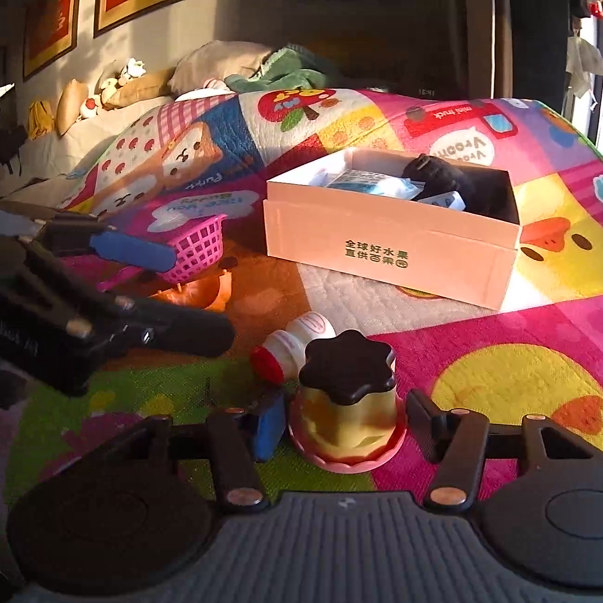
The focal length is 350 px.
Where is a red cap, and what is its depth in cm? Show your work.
Pixel: (267, 365)
Edges: (252, 350), (281, 383)
Apparent span = sqrt((281 - 252)**2 + (383 - 350)**2) = 44 px
True span ~ 2.2 cm
Distance from the camera = focal length * true span / apparent span = 350 * 2.2 / 44 = 17.5 cm
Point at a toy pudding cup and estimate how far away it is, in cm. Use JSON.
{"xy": [349, 403], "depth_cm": 10.9}
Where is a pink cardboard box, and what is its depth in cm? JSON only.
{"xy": [388, 245], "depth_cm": 24.7}
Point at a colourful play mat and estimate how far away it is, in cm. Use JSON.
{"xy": [527, 380], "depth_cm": 18.8}
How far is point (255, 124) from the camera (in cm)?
49.5
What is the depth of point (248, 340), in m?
0.211
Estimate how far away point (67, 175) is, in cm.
115.7
